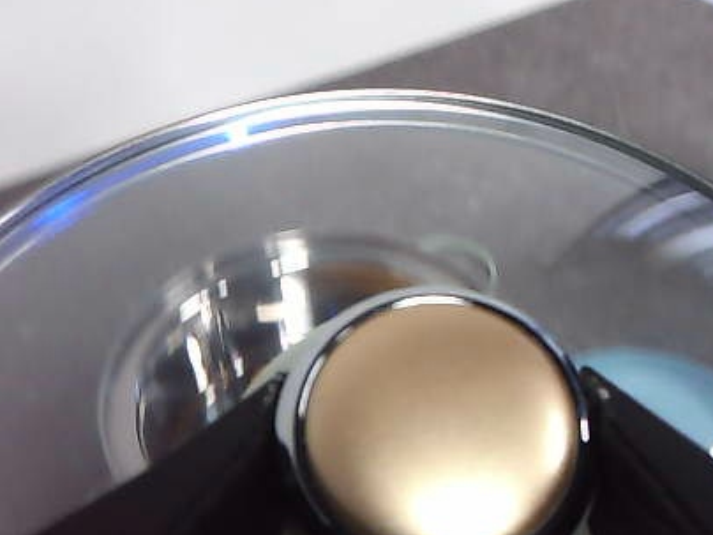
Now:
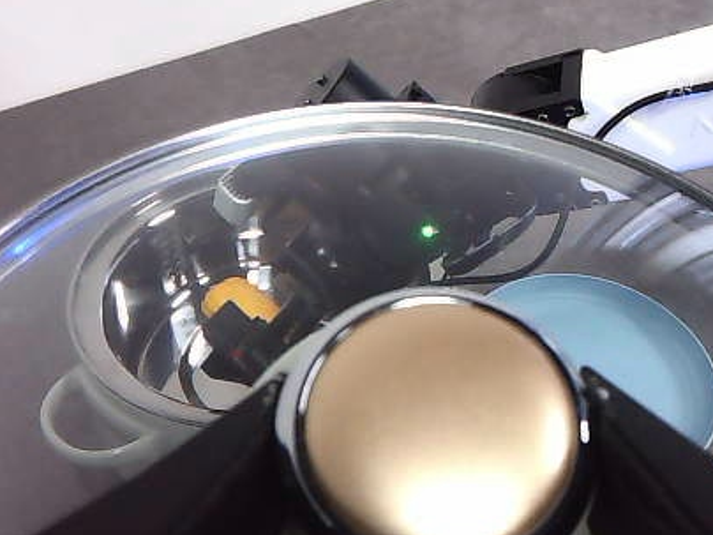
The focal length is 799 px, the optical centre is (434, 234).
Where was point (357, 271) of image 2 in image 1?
hidden
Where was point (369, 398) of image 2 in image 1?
moved
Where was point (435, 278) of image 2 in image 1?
hidden
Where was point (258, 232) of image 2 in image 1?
hidden
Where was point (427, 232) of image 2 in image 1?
hidden
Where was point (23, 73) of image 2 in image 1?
[61, 136]
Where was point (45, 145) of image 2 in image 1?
hidden
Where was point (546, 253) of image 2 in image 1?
hidden
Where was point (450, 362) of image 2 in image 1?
moved
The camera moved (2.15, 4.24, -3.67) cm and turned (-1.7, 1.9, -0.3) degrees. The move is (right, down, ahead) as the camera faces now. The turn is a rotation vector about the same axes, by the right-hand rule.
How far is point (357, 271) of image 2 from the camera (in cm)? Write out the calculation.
Same point in image 1: hidden, so can't triangulate
Depth by eye: about 21.5 cm
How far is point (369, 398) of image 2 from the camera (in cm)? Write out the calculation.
Same point in image 1: it moved, so can't triangulate
Depth by eye: about 10.8 cm
